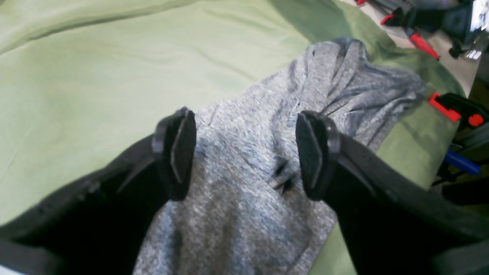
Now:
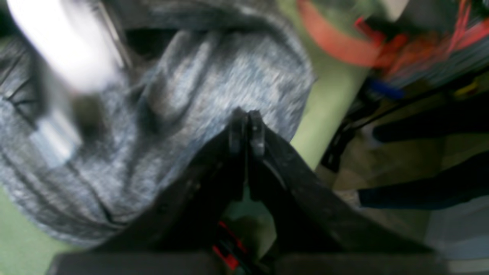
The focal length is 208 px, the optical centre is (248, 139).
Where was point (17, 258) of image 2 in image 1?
out of view
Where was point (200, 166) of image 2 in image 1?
on the gripper
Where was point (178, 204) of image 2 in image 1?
on the gripper
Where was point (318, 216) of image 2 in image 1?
on the gripper
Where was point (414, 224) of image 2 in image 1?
out of view
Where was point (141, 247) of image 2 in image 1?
on the gripper
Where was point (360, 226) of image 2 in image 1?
on the gripper
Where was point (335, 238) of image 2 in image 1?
on the gripper
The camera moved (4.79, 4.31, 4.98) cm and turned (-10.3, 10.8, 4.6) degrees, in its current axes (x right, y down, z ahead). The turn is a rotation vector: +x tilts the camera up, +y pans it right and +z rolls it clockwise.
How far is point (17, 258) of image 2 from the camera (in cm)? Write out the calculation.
Match in image 1: out of view, so can't triangulate
Depth ~ 11.2 cm
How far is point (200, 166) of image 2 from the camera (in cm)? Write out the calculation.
Match in image 1: it moves with the camera, so can't triangulate
Depth ~ 7.8 cm
